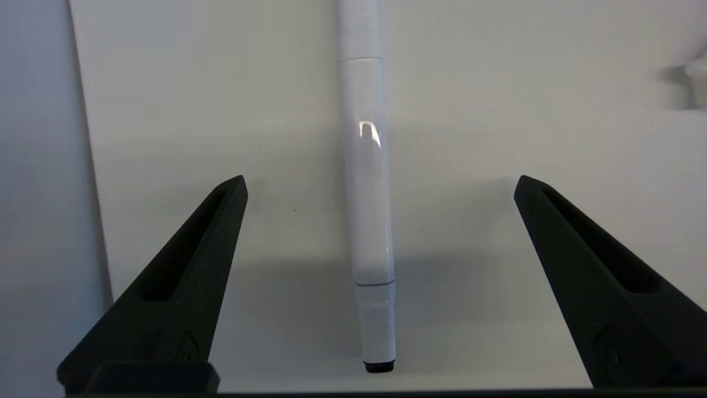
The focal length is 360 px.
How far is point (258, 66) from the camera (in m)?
0.144
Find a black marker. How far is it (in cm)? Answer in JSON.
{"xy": [367, 194], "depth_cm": 14.4}
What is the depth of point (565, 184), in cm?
14.4
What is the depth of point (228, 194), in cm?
10.7
